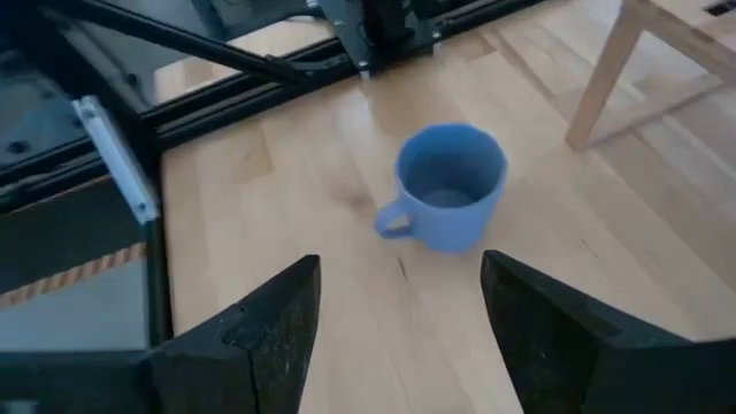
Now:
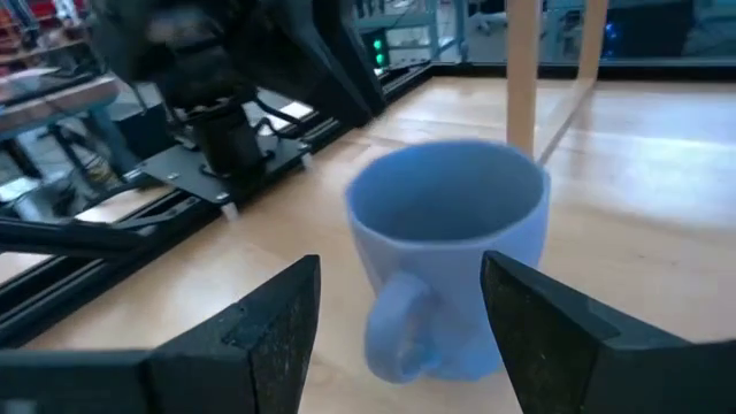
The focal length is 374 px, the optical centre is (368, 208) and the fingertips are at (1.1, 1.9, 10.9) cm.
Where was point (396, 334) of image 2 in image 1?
[386, 221]
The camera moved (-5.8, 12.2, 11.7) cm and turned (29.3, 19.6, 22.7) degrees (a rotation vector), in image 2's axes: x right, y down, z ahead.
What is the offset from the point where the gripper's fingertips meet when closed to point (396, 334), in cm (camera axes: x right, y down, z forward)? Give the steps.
Same point in image 1: (386, 221)
Lens distortion: small
Without the rotation = (386, 221) rotated by (-29.3, -19.6, -22.7) degrees = (296, 456)
Shift in y = 456 − 334 = 122 px
Pixels from centre = 456 − 208 = 248 px
Depth = (focal length × move down − pixels from centre × move ahead) / shift = (374 × 12.2 − 248 × 11.7) / 122 = (4562.8 − 2901.6) / 122 = 1661.2 / 122 = 13.6 cm
Right of the camera = (x − centre x) × depth / focal length = (396 − 368) × 13.6 / 374 = 1.0 cm
Down from the camera = (y − centre y) × depth / focal length = (334 − 208) × 13.6 / 374 = 4.6 cm
Offset = (right, down, depth) − fingertips = (1.0, 4.6, 13.6) − (1.1, 1.9, 10.9) = (-0.1, 2.7, 2.7) cm
Is that point where the fingertips would close? no
